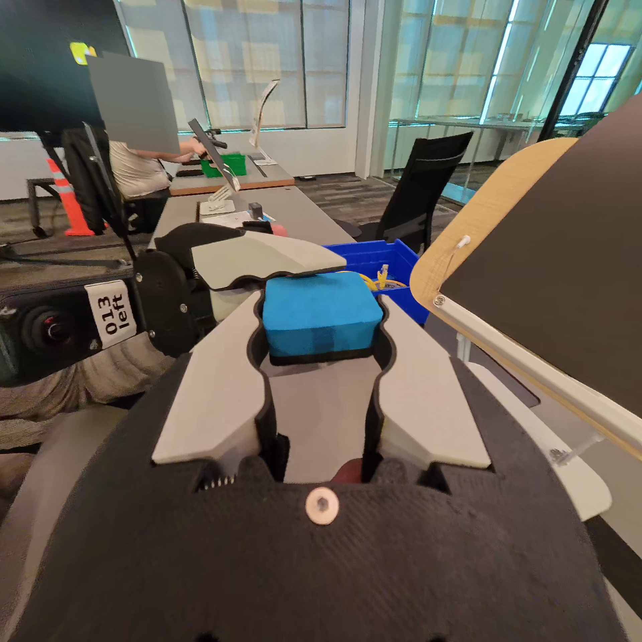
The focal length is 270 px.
Prompt: How far into the scene is the surface at (366, 3), counting from the camera, in centimetres? Answer in a sentence.
Response: From the viewpoint of this photo, the surface at (366, 3) is 380 centimeters away.

Prompt: What depth does the camera see the surface at (266, 145) at, in centimetres? Answer in a sentence.
Response: The surface at (266, 145) appears at a camera distance of 435 centimeters.

Prompt: Let me know how far beyond the surface at (420, 230) the surface at (47, 259) sits along the viewing direction. Answer in centimetres. Answer in a sentence.
Response: The depth of the surface at (47, 259) minus the depth of the surface at (420, 230) comes out to 96 centimeters.

Prompt: What's the depth to the surface at (39, 228), in centimetres? Answer in a sentence.
Response: Along the camera's viewing axis, the surface at (39, 228) is 283 centimeters out.

